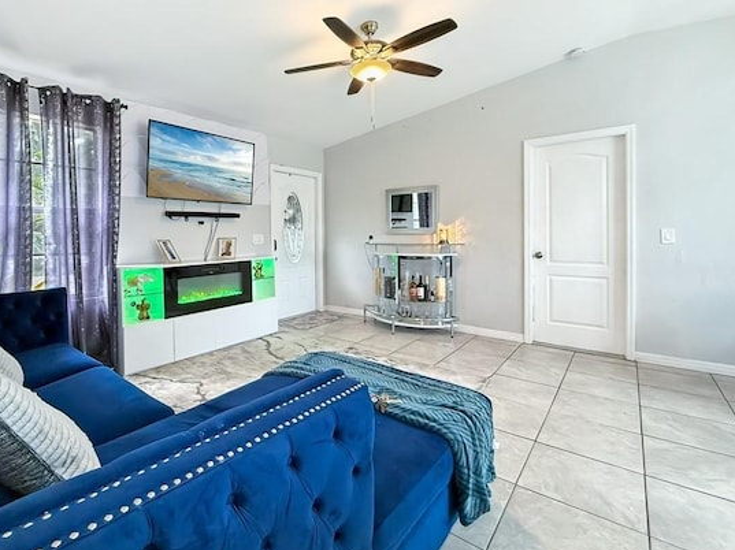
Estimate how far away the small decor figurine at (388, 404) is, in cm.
161.5
